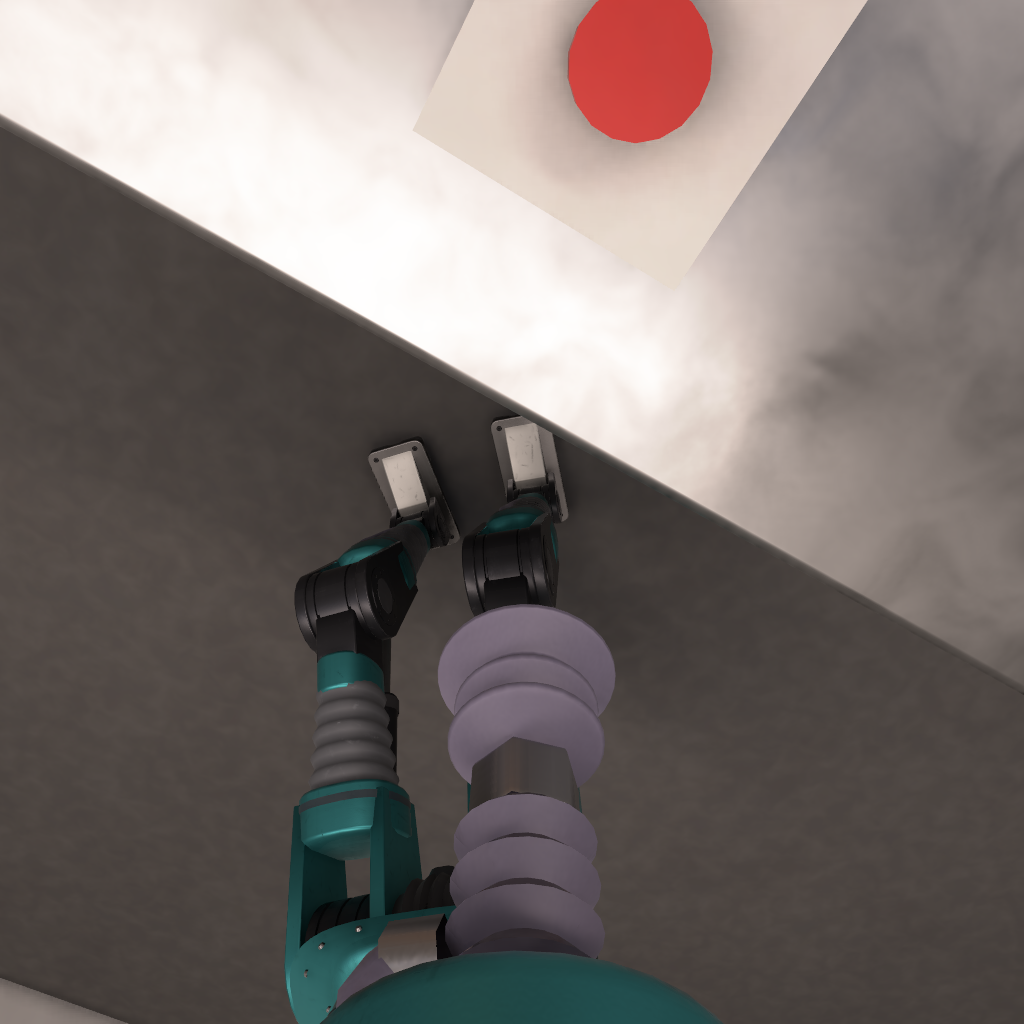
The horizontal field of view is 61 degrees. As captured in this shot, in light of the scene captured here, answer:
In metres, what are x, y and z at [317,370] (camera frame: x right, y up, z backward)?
(-0.301, 0.219, -1.347)

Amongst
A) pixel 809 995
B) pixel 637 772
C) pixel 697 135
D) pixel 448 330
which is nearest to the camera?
pixel 697 135

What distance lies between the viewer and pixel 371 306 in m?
0.388

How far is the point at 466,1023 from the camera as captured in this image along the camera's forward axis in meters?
0.061

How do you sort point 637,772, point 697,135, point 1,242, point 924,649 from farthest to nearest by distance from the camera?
point 637,772 > point 924,649 > point 1,242 > point 697,135

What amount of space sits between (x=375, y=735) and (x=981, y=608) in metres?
0.631

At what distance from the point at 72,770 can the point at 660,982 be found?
1.974 metres

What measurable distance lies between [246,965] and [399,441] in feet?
4.560

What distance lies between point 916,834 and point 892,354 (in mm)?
1664

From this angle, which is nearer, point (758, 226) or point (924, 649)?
point (758, 226)

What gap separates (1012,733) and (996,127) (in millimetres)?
1577

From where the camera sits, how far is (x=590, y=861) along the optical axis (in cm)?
9.8

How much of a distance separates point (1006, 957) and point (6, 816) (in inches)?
85.30

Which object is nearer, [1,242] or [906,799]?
[1,242]

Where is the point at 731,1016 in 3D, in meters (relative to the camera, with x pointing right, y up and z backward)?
(0.513, -1.179, -2.037)

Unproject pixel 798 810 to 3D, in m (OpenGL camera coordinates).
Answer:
(0.569, -0.592, -1.730)

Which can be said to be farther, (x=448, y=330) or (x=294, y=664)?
(x=294, y=664)

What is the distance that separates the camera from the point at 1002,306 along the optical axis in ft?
1.238

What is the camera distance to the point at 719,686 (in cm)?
159.7

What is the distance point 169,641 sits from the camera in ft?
5.244

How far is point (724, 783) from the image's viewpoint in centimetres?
170.5

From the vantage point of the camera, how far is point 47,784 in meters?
1.778

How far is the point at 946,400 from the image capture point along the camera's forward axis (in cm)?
39.8
